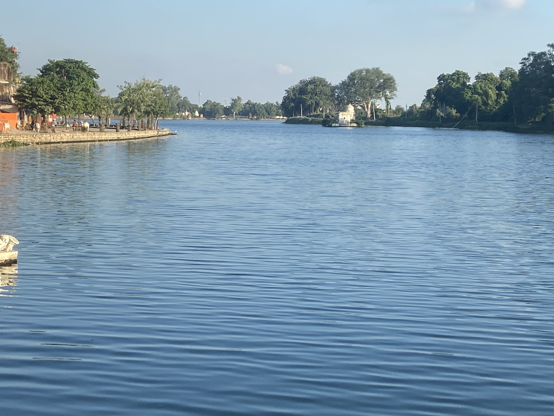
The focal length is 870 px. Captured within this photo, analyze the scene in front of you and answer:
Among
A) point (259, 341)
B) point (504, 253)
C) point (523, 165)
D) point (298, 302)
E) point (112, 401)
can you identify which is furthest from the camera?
point (523, 165)

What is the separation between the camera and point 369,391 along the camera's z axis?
11.2 meters

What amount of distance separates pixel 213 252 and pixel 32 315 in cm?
856

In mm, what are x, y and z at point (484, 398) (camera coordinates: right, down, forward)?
(2637, 2411, 11025)

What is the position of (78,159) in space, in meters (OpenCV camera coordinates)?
(-15.62, -3.77, 68.79)

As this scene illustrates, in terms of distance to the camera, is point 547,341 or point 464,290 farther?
point 464,290

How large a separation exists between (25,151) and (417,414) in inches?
2801

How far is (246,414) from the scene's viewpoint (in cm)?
1029

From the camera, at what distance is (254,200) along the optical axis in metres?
39.6

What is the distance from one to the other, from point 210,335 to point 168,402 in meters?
3.53

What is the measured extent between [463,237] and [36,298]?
14.7 meters

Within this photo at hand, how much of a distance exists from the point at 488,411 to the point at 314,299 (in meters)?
7.06

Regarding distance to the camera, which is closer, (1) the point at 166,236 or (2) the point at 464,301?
(2) the point at 464,301

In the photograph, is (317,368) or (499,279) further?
(499,279)

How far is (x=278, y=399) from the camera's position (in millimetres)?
10913

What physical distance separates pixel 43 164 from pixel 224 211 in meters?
30.2

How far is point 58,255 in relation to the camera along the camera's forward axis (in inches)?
897

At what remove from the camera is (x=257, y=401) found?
10.8 metres

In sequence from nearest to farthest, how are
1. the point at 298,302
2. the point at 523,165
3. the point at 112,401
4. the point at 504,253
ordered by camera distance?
the point at 112,401 < the point at 298,302 < the point at 504,253 < the point at 523,165

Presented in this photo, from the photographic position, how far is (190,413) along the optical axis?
10.3m

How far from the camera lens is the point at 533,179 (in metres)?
54.9

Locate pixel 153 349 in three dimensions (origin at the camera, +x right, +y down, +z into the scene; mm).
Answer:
(-1880, 2153, 13233)

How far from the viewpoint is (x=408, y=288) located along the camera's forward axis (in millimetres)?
18624
